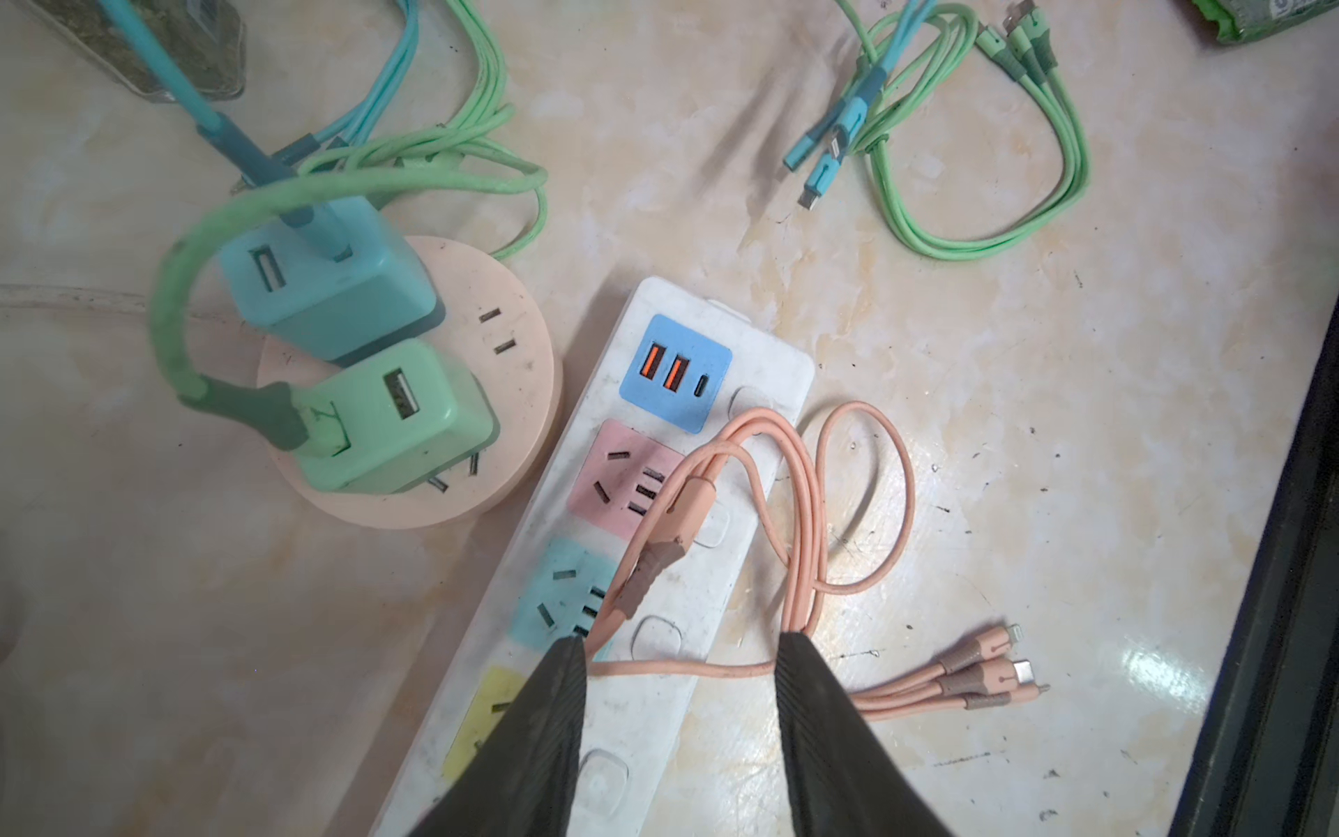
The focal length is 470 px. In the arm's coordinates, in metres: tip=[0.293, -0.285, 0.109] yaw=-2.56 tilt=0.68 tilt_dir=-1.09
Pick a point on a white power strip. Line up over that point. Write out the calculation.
White power strip: at (761, 347)
Where the gripper would land: (656, 600)
Error right in the image ~ 0.041 m
Error up in the image ~ 0.086 m
Image right, in the arm's axes = (cos(yaw), sin(yaw)) = (cos(-2.56), sin(-2.56)) = (-0.836, -0.549)
Image up, in the arm's axes = (-sin(yaw), cos(yaw)) = (0.549, -0.836)
Move = error right * image right + error up * image up = 0.041 * (-0.836, -0.549) + 0.086 * (0.549, -0.836) = (0.013, -0.094) m
Target = tip + move = (0.293, -0.285) + (0.013, -0.094) = (0.306, -0.379) m
Length of the move = sqrt(0.013**2 + (-0.094)**2) = 0.095 m
Lined up before moving (within 0.02 m)? 0.095 >= 0.02, so no
